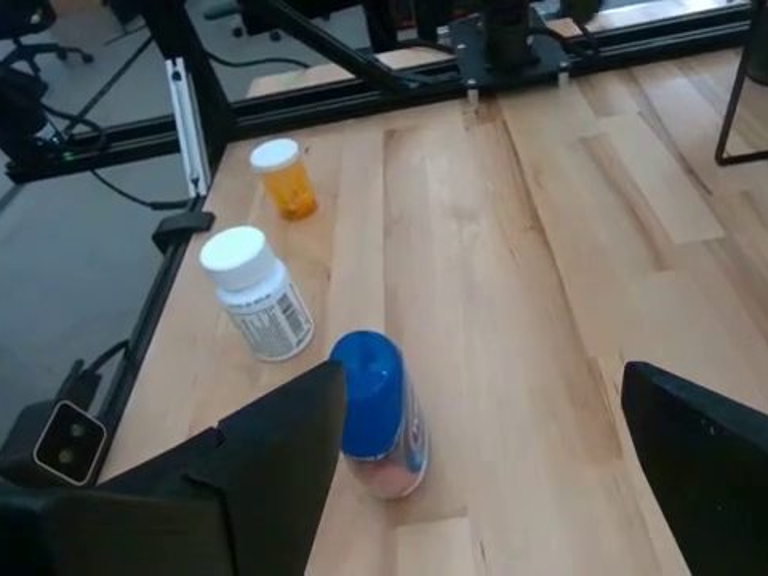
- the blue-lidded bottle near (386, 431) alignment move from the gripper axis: left: 4 cm, down: 9 cm
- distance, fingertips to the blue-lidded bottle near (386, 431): 15 cm
